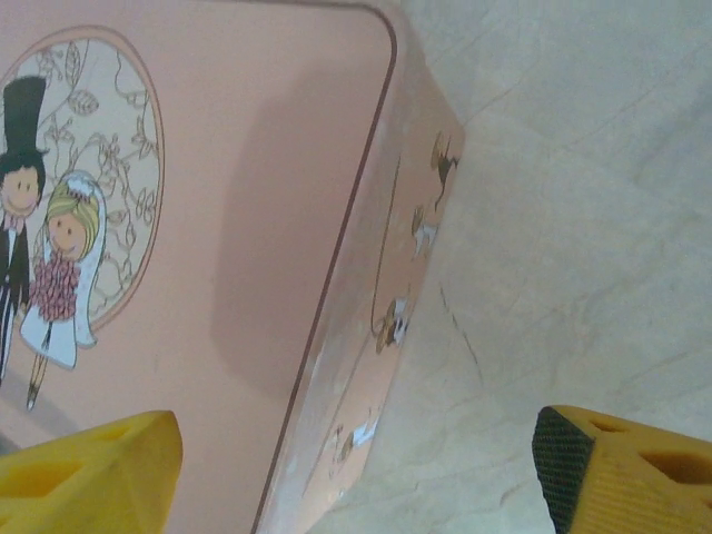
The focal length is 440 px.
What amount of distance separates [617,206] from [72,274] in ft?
0.650

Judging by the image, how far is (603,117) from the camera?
0.163 metres

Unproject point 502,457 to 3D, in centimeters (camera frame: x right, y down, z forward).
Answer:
(6.1, 7.6, 17.4)

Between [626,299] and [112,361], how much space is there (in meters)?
0.181

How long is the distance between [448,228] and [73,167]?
14.5 centimetres

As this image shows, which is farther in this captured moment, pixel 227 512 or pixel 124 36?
pixel 124 36

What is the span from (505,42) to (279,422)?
0.170 meters

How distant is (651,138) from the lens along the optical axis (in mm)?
157

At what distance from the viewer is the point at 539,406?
0.169m

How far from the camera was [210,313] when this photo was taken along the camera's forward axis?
0.407 feet

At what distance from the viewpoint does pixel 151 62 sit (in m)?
0.139

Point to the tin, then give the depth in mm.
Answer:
[223, 221], 123 mm

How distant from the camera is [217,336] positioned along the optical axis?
0.402 ft

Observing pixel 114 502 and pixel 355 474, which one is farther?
pixel 355 474

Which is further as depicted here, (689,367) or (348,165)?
(689,367)

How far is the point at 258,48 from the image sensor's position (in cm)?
12.1

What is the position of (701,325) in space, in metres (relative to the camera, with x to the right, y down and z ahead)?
(0.121, 0.020, 0.149)

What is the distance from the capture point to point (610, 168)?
162 mm
